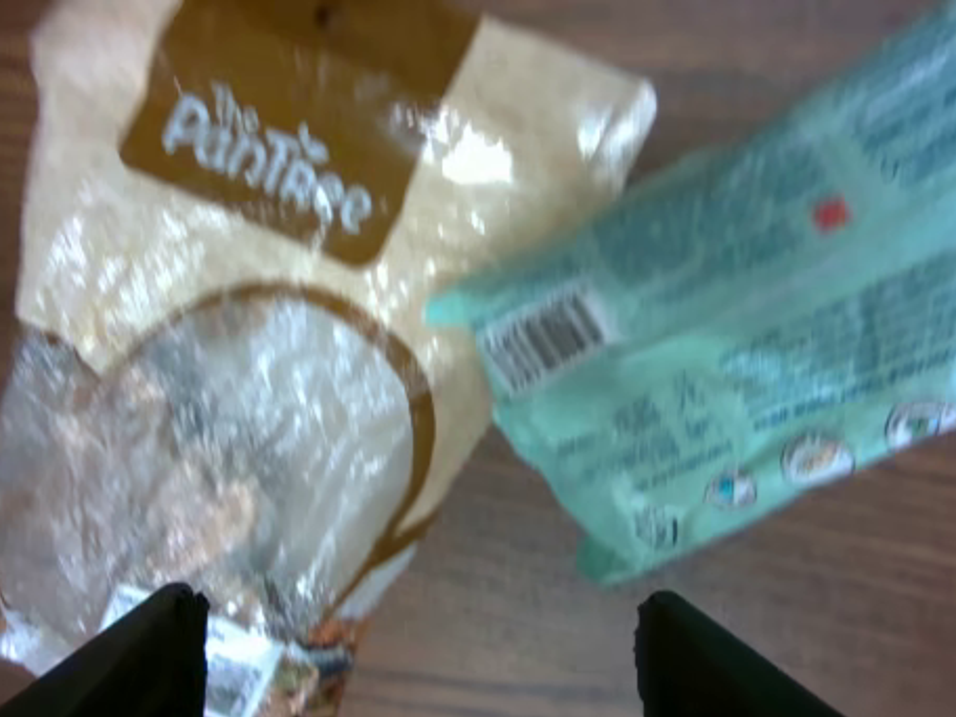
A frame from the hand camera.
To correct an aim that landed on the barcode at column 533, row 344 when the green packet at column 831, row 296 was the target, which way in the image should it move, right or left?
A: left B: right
B
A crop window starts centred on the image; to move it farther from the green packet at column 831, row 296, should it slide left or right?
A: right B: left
B
